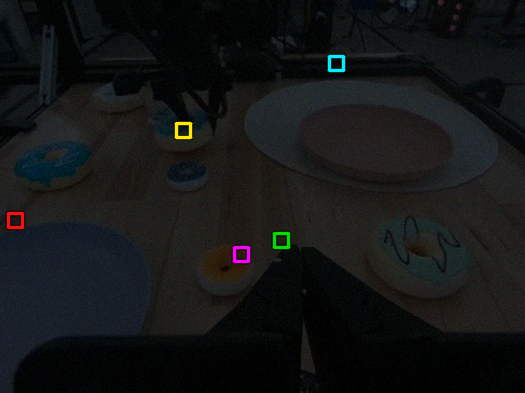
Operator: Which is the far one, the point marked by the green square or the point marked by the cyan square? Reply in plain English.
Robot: Between the point marked by the cyan square and the point marked by the green square, the one that lies farther from the camera is the point marked by the cyan square.
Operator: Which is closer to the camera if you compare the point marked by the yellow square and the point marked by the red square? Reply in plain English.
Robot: Checking the point marked by the yellow square against the point marked by the red square, the one with less depth is the point marked by the red square.
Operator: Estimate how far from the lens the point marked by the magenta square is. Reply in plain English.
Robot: The point marked by the magenta square lies at roughly 306 mm from the camera.
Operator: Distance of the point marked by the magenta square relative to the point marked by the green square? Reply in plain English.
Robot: The distance from the point marked by the green square to the point marked by the magenta square is 53 mm.
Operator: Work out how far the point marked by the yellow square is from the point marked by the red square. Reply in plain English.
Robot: Measured in 3D, the distance from the point marked by the yellow square to the point marked by the red square is 213 mm.
